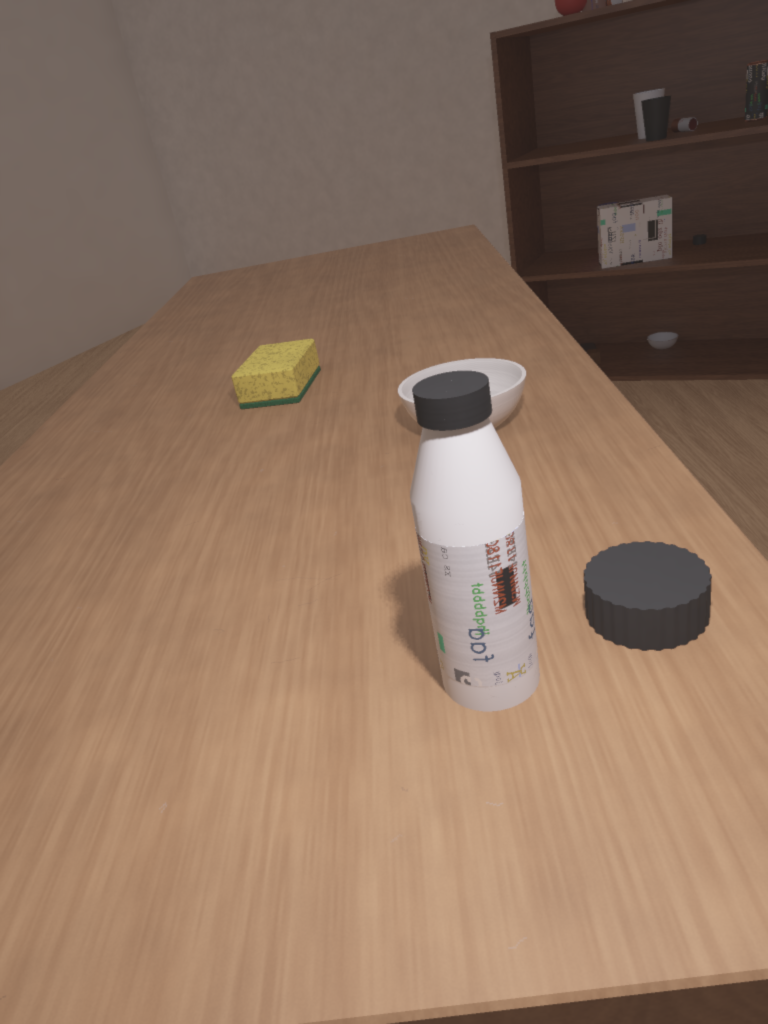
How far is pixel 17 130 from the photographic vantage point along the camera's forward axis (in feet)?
11.581

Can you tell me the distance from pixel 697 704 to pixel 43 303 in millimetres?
3996

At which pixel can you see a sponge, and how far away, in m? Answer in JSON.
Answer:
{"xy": [276, 374], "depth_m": 0.749}

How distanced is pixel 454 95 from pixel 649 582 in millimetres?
3669

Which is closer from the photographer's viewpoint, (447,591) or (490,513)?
(490,513)

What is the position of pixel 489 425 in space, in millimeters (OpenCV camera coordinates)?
(41, -34, 298)

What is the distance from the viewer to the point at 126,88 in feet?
13.392

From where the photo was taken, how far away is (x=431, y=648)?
1.282ft

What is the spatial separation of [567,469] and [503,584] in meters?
0.245

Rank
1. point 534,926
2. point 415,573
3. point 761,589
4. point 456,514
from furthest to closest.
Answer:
point 415,573, point 761,589, point 456,514, point 534,926

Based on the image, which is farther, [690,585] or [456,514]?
[690,585]

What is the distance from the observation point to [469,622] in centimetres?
32.1

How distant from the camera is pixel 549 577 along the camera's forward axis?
0.427 meters

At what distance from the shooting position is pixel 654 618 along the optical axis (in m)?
0.352

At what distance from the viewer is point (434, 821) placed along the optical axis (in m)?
0.298

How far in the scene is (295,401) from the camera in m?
0.761

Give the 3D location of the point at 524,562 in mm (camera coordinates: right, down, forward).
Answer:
(59, 21, 320)

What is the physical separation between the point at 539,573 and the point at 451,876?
0.195 m

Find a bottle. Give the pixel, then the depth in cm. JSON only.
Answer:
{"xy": [473, 545], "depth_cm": 30.2}
